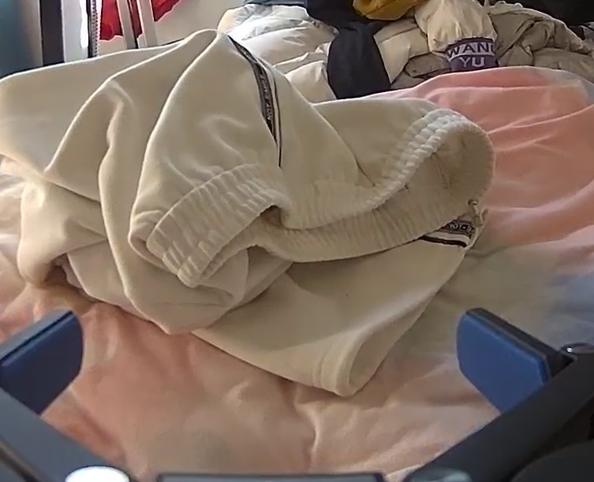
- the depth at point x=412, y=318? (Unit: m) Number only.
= 0.405
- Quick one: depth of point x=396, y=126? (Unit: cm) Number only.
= 48.7
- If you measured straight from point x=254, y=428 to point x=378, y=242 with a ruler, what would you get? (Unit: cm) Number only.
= 19.7
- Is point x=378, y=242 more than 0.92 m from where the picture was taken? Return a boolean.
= false
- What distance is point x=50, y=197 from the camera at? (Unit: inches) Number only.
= 17.1
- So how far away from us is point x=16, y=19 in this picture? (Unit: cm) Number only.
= 159.0
